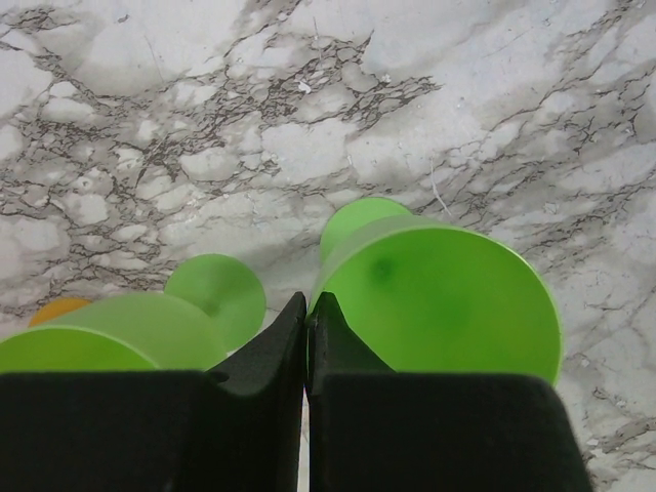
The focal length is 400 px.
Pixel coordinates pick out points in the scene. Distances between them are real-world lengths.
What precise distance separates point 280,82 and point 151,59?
0.088 m

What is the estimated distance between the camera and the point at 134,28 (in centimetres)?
26.3

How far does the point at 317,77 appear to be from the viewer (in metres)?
0.269

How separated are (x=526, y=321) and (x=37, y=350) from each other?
0.177 m

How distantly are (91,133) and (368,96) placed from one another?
0.191 meters

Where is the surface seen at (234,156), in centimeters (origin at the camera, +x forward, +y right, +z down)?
(27.7, -6.7, -6.6)

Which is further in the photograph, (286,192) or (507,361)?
(286,192)

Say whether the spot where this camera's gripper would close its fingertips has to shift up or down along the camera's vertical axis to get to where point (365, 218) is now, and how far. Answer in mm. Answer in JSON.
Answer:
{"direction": "up", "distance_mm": 41}

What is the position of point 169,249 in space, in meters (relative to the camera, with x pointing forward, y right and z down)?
(0.287, -0.116, -0.001)

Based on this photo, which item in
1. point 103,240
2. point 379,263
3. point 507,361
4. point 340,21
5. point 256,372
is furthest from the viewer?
point 103,240

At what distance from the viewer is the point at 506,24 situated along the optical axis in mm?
264

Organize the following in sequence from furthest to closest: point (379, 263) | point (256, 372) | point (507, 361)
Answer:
point (379, 263) → point (507, 361) → point (256, 372)

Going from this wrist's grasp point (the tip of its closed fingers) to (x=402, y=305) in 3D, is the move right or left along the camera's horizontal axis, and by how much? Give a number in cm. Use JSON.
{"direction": "right", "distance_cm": 4.3}

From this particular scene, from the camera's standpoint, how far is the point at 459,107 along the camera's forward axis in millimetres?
272

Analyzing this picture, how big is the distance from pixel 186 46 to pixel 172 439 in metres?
0.292

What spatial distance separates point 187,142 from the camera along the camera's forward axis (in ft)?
0.903

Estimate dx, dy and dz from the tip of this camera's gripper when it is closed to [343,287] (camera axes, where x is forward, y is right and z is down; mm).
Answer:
(48, 13, -1)

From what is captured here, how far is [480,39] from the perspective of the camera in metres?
0.266

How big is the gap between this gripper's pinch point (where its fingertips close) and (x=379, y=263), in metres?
0.069

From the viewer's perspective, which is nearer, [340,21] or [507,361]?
[507,361]

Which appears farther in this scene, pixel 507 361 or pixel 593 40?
pixel 593 40

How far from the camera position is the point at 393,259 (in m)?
0.205

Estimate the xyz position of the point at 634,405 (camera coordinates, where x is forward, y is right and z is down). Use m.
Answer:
(0.308, 0.235, 0.119)

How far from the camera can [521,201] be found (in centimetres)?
28.3

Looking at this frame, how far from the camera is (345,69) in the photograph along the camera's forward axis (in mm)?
268

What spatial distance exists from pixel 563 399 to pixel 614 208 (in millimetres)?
148

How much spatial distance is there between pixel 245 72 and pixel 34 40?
0.462 feet
